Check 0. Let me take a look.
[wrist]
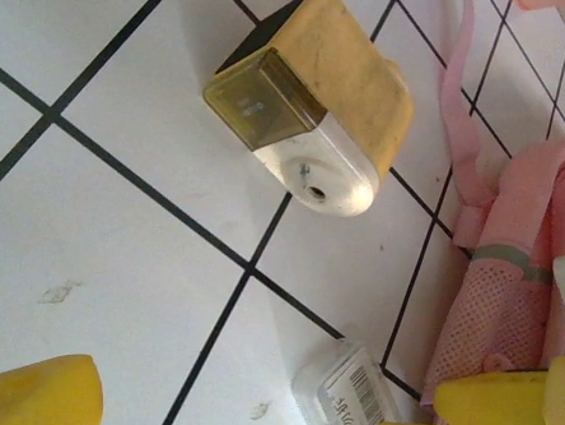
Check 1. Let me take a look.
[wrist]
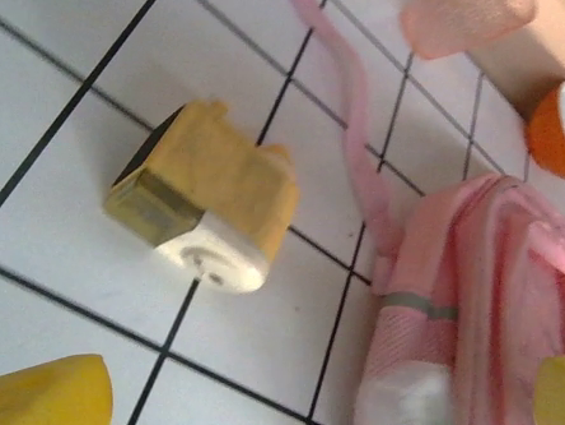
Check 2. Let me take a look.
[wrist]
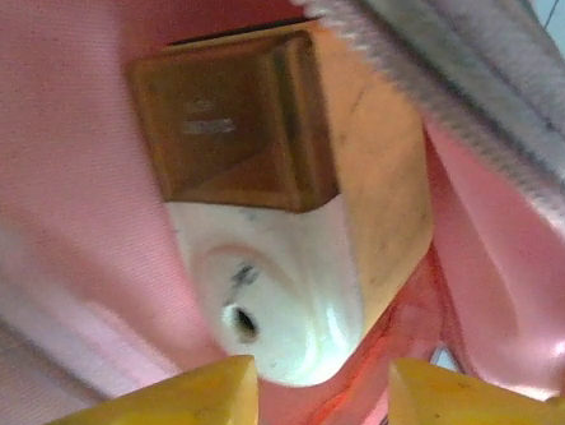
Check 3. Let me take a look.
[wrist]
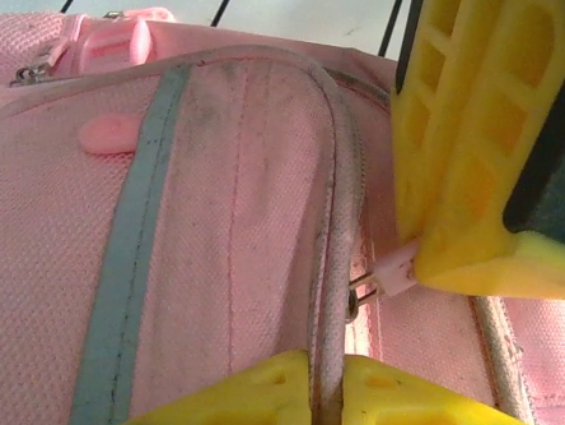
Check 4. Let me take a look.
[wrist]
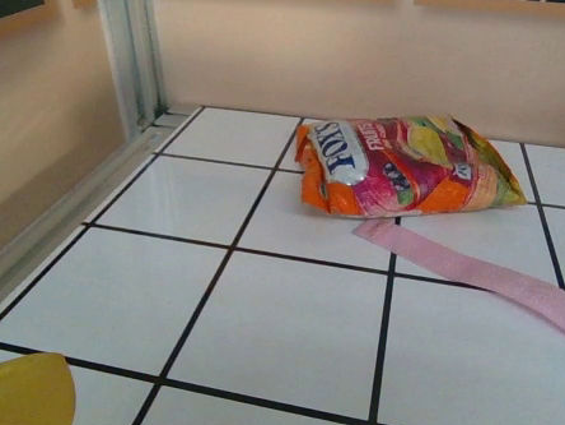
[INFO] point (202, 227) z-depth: 34 centimetres.
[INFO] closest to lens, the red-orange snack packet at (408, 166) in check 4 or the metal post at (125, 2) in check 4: The red-orange snack packet.
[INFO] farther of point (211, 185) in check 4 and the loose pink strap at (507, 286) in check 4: Point (211, 185) in check 4.
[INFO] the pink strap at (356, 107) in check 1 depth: 39 centimetres.
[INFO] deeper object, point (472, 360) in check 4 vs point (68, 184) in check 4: Point (68, 184) in check 4.
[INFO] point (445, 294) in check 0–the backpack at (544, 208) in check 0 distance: 8 centimetres.
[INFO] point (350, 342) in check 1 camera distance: 33 centimetres.
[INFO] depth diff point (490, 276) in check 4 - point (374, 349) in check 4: 4 centimetres.
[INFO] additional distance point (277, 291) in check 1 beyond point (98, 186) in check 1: 5 centimetres.
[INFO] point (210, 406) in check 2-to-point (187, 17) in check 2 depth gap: 8 centimetres.
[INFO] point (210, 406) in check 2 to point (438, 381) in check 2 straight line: 4 centimetres.
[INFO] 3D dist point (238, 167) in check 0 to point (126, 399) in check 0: 10 centimetres.
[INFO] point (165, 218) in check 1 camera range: 23 centimetres.
